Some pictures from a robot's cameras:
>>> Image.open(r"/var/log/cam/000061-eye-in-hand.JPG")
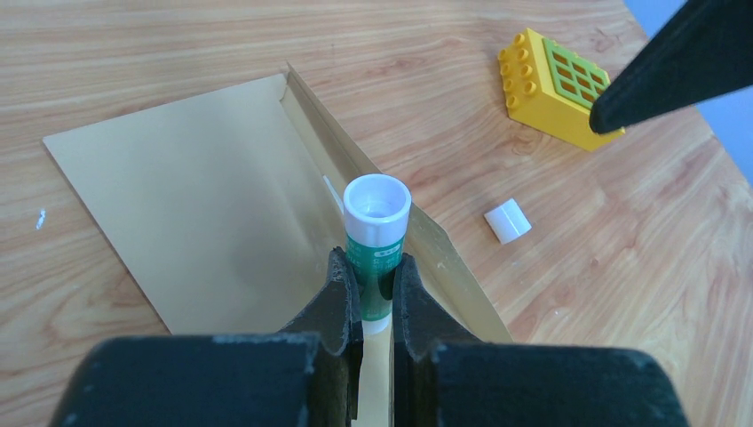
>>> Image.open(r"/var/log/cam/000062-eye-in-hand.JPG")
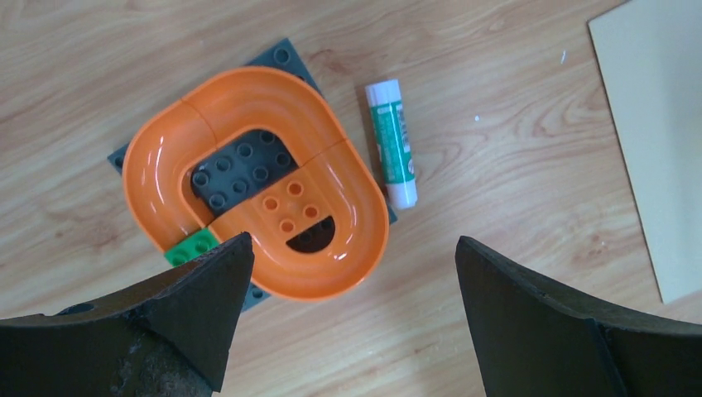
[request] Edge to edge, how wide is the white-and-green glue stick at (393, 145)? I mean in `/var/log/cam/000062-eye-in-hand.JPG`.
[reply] 18 mm.
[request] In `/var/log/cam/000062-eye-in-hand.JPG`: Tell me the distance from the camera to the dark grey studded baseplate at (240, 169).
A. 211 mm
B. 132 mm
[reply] A
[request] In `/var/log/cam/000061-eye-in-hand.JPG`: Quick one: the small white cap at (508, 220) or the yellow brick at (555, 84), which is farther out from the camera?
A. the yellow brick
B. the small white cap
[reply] A
